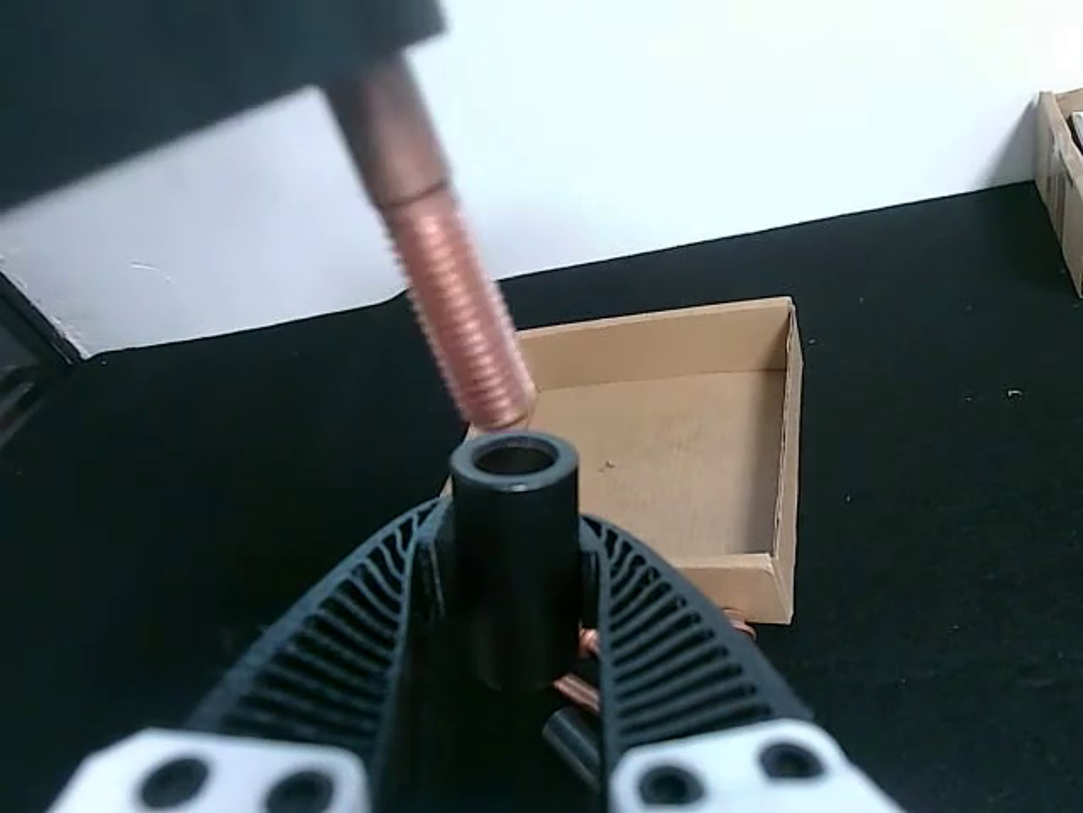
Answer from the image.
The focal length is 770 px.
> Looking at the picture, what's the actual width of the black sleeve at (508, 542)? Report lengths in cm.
The black sleeve at (508, 542) is roughly 1.9 centimeters across.
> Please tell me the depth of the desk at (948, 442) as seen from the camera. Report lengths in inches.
The depth of the desk at (948, 442) is 12.9 inches.
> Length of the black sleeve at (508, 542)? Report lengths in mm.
The true length of the black sleeve at (508, 542), not its pixel size, is 42 millimeters.
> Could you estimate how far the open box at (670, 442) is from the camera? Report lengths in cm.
The distance from the camera to the open box at (670, 442) is 38.1 centimeters.
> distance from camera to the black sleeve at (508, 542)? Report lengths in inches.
The range from the camera to the black sleeve at (508, 542) is 4.5 inches.
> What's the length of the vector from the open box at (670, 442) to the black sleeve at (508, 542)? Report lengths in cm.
distance from the open box at (670, 442) to the black sleeve at (508, 542) is roughly 27.6 centimeters
